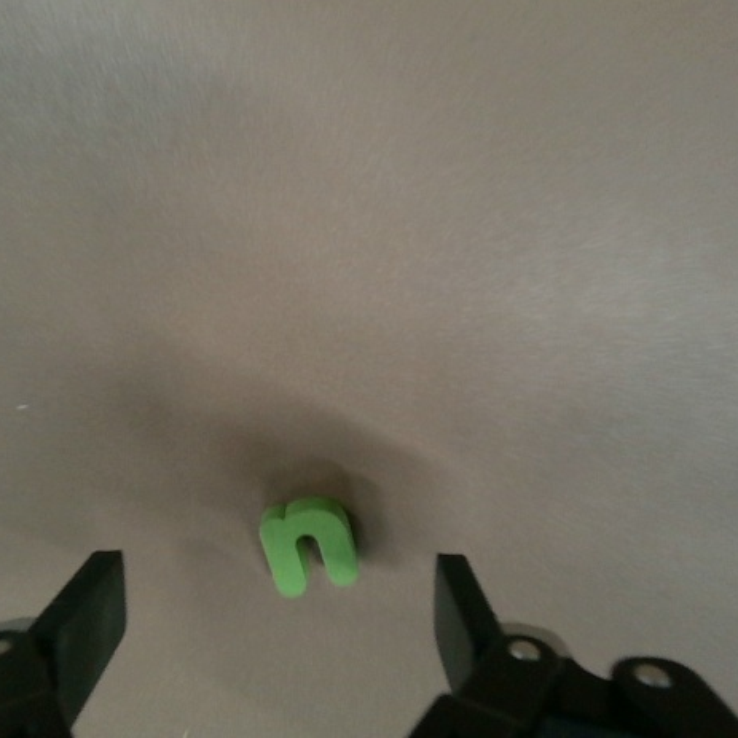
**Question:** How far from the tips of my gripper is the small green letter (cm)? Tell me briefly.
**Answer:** The distance separating the small green letter from the fingertips is 2.5 cm.

